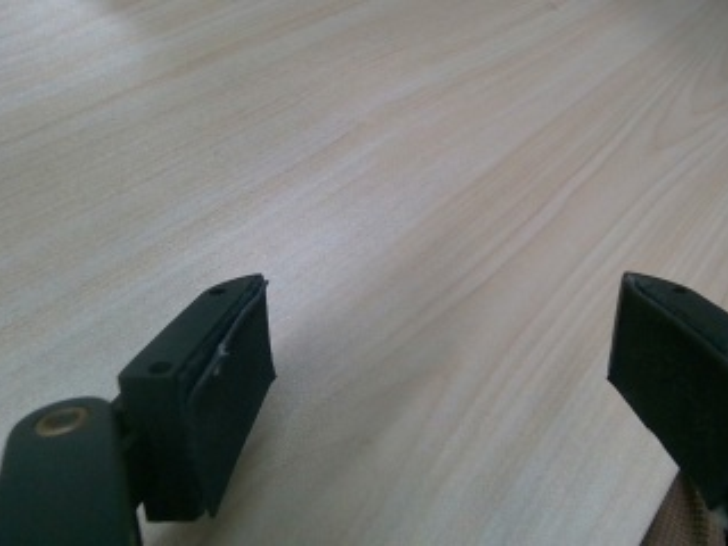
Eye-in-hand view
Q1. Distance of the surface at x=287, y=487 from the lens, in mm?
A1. 114

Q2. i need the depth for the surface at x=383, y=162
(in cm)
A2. 15.9

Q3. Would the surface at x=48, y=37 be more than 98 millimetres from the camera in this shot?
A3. Yes.

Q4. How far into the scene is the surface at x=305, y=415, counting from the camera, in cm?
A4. 12.2

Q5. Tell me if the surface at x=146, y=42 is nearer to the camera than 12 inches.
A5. Yes.

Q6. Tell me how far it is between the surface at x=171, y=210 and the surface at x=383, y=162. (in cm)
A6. 6.6

